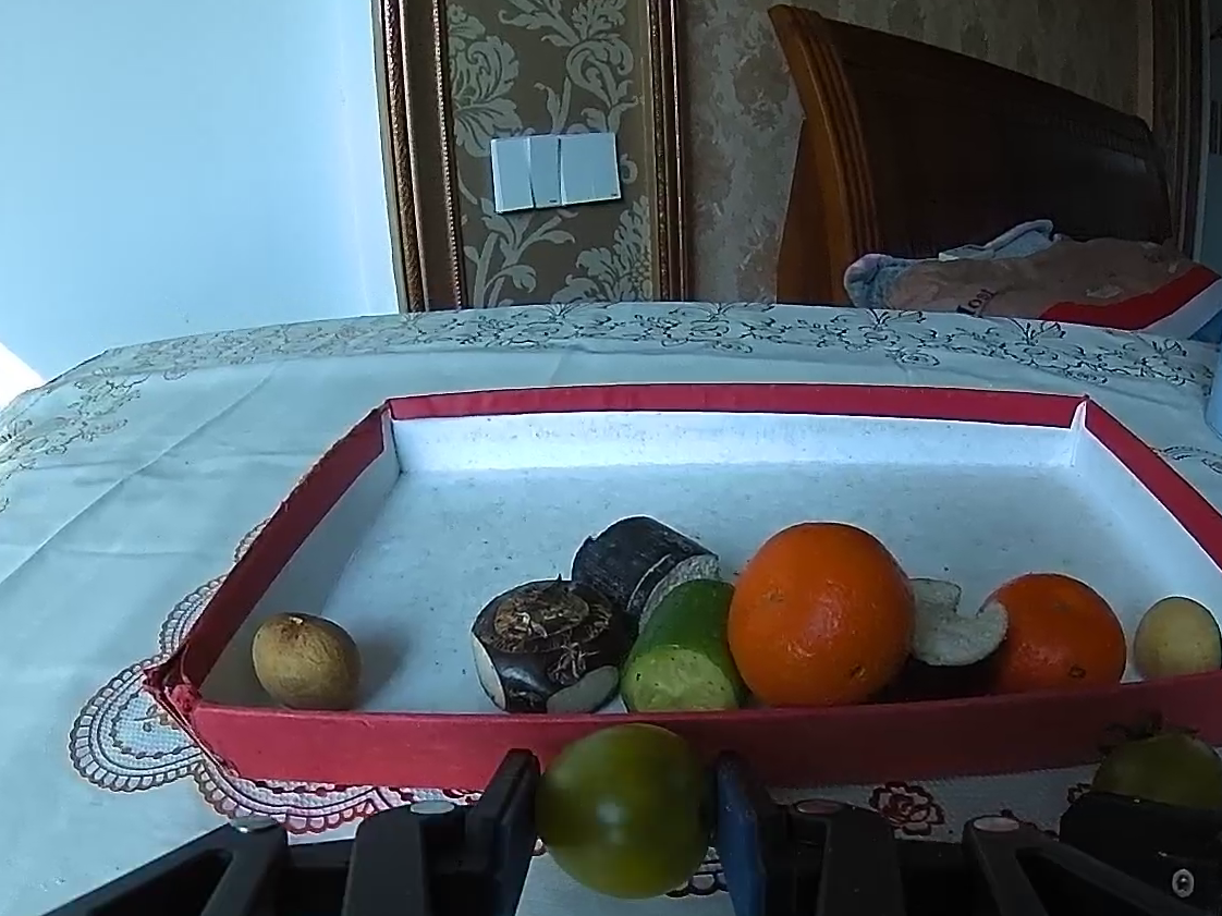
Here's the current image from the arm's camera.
the depth move for the shallow red-rimmed white box at x=448, y=500 to reach the green tomato at x=623, y=800, relative to the camera, is closer
In camera directions, the round orange fruit at x=823, y=598 must be moved to the shallow red-rimmed white box at x=448, y=500 by 11 centimetres left, 3 centimetres up and 16 centimetres forward.
If the robot picked up the round orange fruit at x=823, y=598, it would carry it to the green tomato at x=623, y=800 by moving it to the left in the frame.
